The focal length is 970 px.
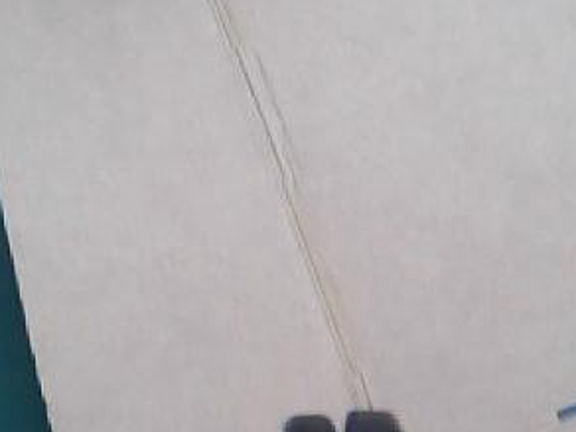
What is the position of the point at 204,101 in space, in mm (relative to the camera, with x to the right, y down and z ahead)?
(-30, -42, 356)

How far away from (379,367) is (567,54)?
5.54 inches

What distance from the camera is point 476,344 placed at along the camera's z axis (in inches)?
12.49

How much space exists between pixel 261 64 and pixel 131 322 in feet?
0.381

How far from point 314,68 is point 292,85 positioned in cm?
1.1

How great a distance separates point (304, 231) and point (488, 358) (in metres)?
0.076

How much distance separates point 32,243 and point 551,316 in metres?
0.172

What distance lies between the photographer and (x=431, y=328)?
1.055ft

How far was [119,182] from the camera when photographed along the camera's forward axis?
13.27 inches

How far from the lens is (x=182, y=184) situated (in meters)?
0.339

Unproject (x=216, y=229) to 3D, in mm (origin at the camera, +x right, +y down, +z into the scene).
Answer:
(-24, 5, 332)

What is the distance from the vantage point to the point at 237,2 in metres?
0.388

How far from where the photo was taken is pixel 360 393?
0.311m

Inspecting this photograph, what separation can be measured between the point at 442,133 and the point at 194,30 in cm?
10.1

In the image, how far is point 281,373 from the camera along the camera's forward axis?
310mm

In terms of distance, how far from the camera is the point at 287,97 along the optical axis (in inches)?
14.39

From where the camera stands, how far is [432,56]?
0.369m

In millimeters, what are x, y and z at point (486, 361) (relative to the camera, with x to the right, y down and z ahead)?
(65, 48, 315)
